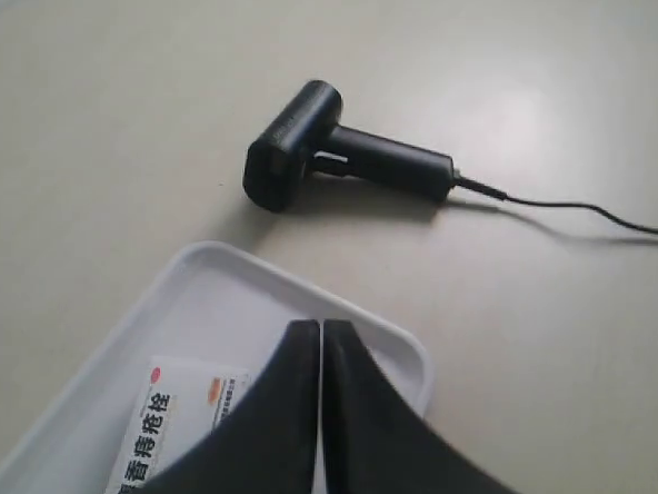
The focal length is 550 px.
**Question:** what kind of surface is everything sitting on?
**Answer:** it's all on a plain, beige-looking flat surface.

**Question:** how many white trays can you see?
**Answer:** just one

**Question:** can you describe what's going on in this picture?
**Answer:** a black handheld device with a cord lies on a plain beige surface. below it is a white tray holding a white package with black chinese characters on it. dark gripper fingers reach in from the bottom of the view.

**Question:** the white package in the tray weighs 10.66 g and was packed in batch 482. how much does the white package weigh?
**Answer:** the white package weighs 10.66 g.

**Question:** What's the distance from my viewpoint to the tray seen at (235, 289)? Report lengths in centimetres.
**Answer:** Estimated at 39.1 cm.

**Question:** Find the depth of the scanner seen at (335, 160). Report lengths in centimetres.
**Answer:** Roughly 43.3 cm from the viewpoint.

